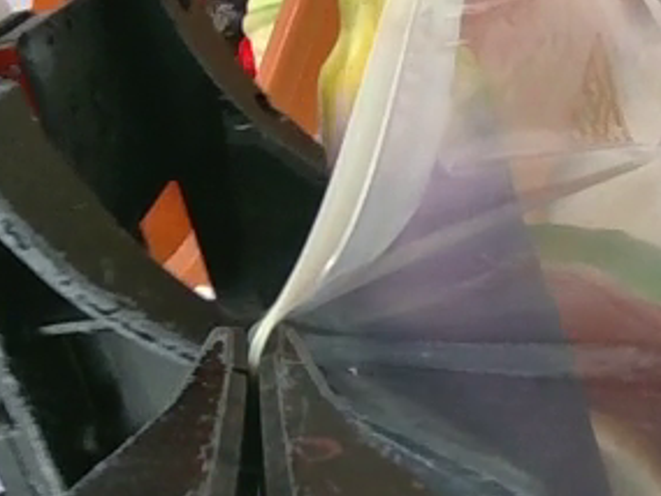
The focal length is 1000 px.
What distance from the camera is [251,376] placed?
120 millimetres

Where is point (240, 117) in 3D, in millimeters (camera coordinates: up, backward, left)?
(29, -216, 21)

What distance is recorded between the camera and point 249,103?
0.220 metres

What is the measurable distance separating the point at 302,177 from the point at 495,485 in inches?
3.15

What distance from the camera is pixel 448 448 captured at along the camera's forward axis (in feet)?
0.553

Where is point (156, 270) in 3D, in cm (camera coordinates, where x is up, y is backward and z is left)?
(-0.3, -16.2, 2.9)

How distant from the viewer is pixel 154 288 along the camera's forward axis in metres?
0.158

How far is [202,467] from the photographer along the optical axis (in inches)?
3.52

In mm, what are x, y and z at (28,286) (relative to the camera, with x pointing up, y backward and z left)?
(-6, -160, 50)

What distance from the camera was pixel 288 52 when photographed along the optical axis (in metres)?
0.307

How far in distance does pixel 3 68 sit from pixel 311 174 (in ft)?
0.230

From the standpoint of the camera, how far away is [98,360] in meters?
0.168

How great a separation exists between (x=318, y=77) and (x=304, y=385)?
0.686 ft

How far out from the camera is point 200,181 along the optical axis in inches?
8.85

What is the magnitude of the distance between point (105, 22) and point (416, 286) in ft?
0.315

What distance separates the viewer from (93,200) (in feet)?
0.523
